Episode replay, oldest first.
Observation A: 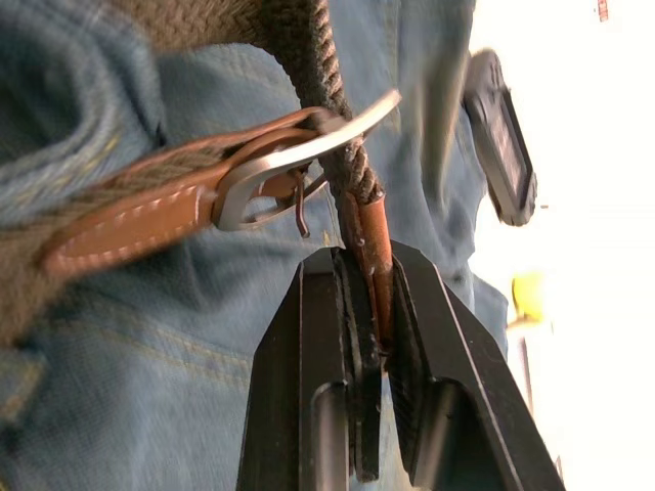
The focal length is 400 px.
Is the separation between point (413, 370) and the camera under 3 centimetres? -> nope
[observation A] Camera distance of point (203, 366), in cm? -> 13.3 centimetres
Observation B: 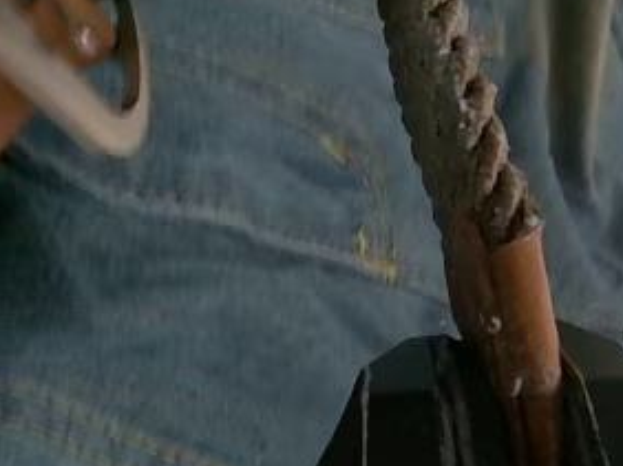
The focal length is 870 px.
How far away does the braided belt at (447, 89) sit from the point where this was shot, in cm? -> 7.8 centimetres
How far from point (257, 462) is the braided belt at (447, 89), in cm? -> 13.2 centimetres
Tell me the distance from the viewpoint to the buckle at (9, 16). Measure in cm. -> 10.3 centimetres
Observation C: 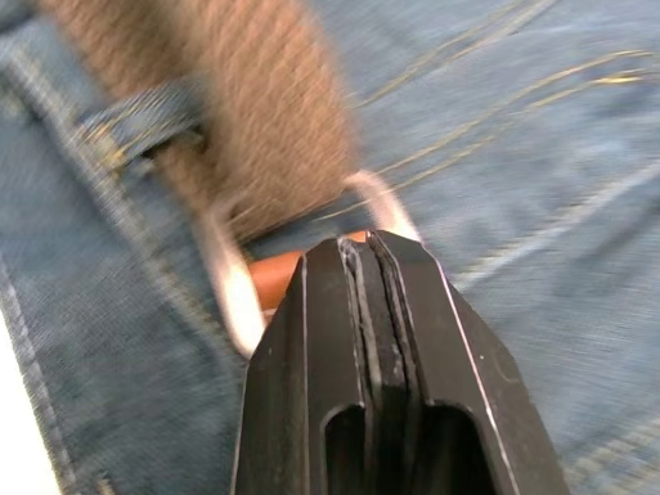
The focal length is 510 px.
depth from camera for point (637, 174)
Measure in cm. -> 14.1 centimetres
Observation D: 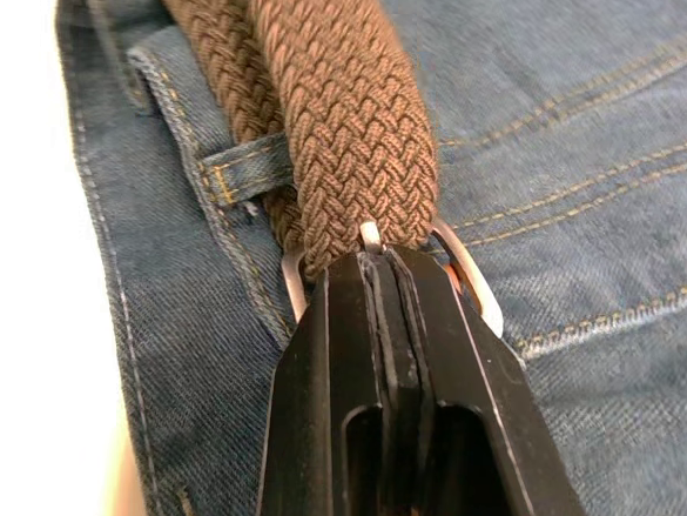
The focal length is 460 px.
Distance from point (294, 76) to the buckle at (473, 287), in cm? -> 5.7 centimetres
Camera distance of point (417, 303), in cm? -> 6.9 centimetres
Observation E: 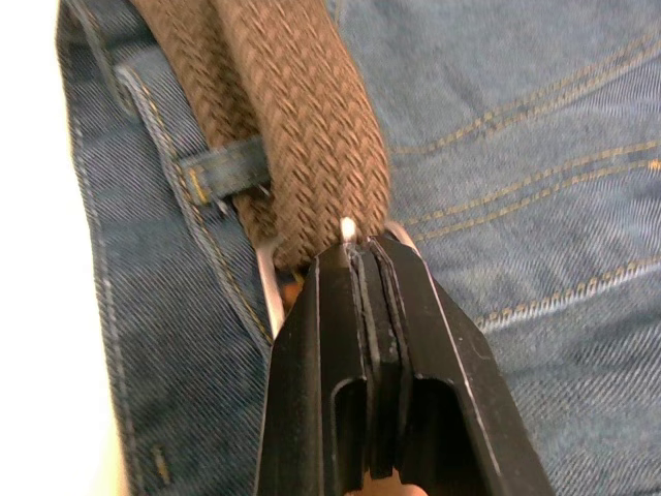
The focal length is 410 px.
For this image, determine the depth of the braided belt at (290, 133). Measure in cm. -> 8.9 centimetres
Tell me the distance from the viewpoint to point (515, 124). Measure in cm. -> 13.3 centimetres
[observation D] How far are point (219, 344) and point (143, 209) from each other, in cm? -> 4.4 centimetres
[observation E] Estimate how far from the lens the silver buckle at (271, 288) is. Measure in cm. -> 9.4 centimetres
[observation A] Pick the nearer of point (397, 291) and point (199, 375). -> point (397, 291)
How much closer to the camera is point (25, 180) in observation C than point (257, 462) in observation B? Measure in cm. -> 6.4 centimetres
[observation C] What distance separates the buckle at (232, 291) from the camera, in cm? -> 9.8 centimetres
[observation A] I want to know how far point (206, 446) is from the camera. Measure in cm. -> 13.2 centimetres
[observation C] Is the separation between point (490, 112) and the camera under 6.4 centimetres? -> nope
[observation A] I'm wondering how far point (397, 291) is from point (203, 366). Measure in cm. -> 8.9 centimetres
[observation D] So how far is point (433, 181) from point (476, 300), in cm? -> 2.6 centimetres
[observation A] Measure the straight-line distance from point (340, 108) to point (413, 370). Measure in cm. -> 4.6 centimetres
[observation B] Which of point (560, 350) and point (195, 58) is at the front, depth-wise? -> point (560, 350)
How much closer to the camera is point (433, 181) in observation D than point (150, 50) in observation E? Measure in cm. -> 3.5 centimetres
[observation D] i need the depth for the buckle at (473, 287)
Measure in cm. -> 9.3 centimetres
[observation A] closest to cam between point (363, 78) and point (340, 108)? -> point (340, 108)
